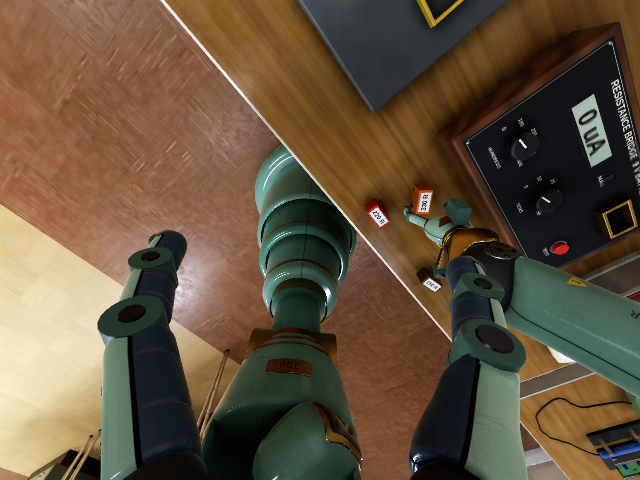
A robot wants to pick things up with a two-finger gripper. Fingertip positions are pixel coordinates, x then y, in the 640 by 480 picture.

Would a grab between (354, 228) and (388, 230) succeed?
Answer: No

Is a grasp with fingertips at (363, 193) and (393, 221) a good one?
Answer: Yes

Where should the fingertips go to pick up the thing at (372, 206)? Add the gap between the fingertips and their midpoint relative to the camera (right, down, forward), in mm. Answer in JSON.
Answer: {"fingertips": [[365, 218], [387, 202]], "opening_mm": 45, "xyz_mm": [96, -49, 457]}

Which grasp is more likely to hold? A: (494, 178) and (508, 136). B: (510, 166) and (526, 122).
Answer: B

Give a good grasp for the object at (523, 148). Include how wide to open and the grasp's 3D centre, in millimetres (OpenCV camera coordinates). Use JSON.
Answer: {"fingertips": [[504, 165], [530, 123]], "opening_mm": 53, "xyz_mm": [247, -119, 336]}

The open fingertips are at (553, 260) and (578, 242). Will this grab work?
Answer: No

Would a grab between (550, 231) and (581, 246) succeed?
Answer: No

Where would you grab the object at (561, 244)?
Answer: [[546, 256], [570, 236]]

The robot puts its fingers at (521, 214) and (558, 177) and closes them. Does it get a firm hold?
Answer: Yes

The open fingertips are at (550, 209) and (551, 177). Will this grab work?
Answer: Yes

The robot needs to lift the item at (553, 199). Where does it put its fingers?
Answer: [[525, 213], [556, 180]]

